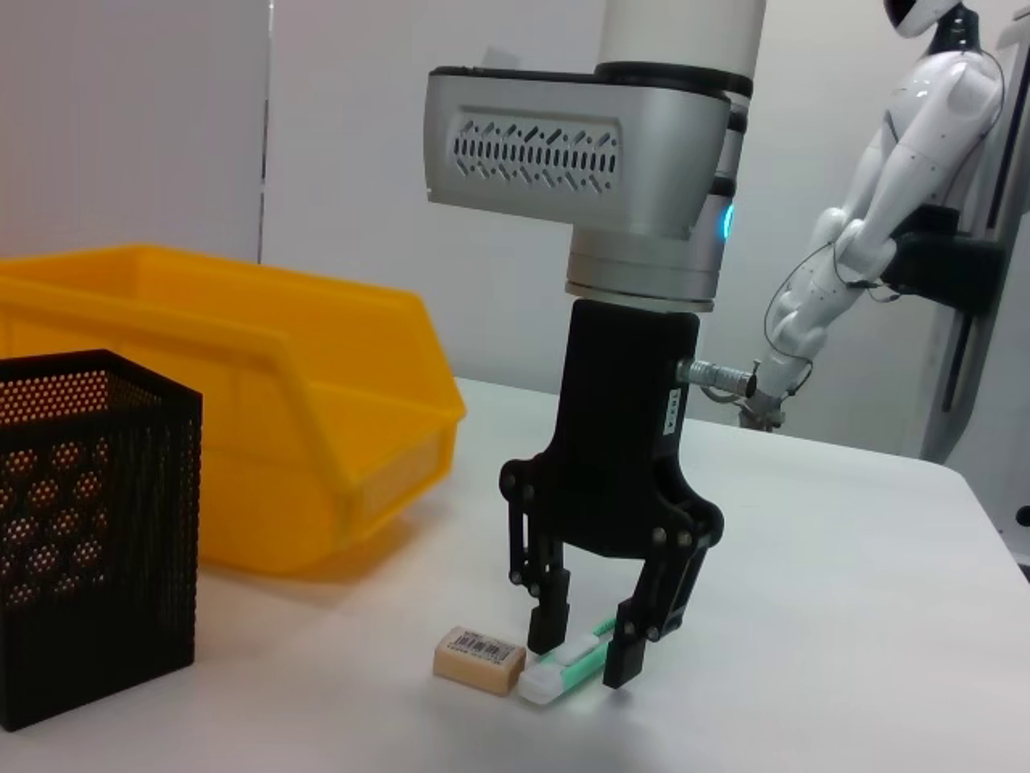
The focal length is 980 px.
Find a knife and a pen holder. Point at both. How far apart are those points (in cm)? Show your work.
Knife: at (567, 667), depth: about 38.7 cm
Pen holder: at (89, 540), depth: about 33.3 cm
Gap across the image: about 17.5 cm
Depth gap = 38.7 - 33.3 = 5.4 cm
Straight-line distance = sqrt(gap across the image^2 + depth gap^2) = sqrt(17.5^2 + 5.4^2) = 18.3 cm
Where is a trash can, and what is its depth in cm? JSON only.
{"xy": [243, 405], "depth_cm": 42.7}
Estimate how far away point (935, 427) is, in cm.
196.0
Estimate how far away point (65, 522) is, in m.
0.33
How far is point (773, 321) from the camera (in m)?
1.97
